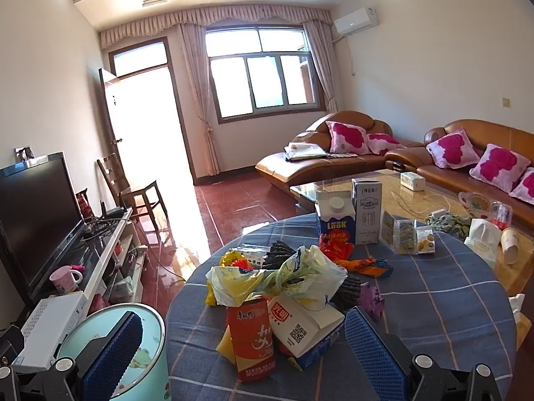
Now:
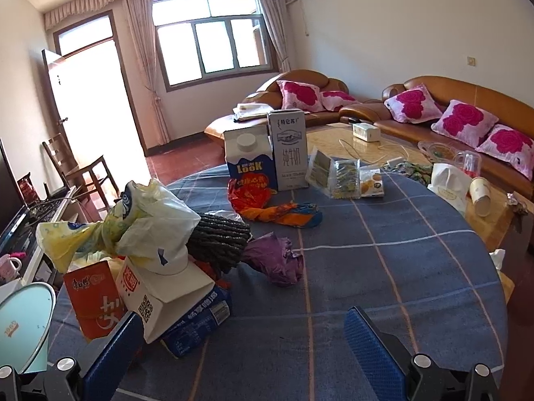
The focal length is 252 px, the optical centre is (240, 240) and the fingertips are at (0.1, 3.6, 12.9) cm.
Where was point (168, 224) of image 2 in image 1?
[331, 280]
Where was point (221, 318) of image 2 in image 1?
[332, 342]
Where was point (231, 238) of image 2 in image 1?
[353, 287]
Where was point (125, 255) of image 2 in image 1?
[291, 296]
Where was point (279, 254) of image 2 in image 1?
[371, 298]
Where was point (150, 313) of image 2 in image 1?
[303, 336]
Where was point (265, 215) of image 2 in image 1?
[351, 266]
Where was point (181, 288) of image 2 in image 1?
[326, 320]
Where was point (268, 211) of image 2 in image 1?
[353, 263]
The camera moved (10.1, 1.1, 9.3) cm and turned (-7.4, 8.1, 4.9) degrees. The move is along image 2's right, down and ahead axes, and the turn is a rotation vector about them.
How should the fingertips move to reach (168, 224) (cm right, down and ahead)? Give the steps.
In image 1: (331, 280)
Lens distortion: too large to triangulate
Depth ≈ 15.1 cm
Right of the camera ≈ -4.5 cm
Down from the camera ≈ -1.0 cm
Offset = (right, down, depth) - fingertips = (-4.5, -1.0, 15.1) - (0.1, 3.6, 12.9) = (-4.6, -4.6, 2.2) cm
Would the fingertips close on that exact spot? no
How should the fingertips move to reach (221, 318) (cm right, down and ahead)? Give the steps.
In image 1: (332, 342)
Lens distortion: too large to triangulate
Depth ≈ 21.7 cm
Right of the camera ≈ -1.7 cm
Down from the camera ≈ 6.9 cm
Offset = (right, down, depth) - fingertips = (-1.7, 6.9, 21.7) - (0.1, 3.6, 12.9) = (-1.8, 3.3, 8.8) cm
Would the fingertips close on that exact spot? no
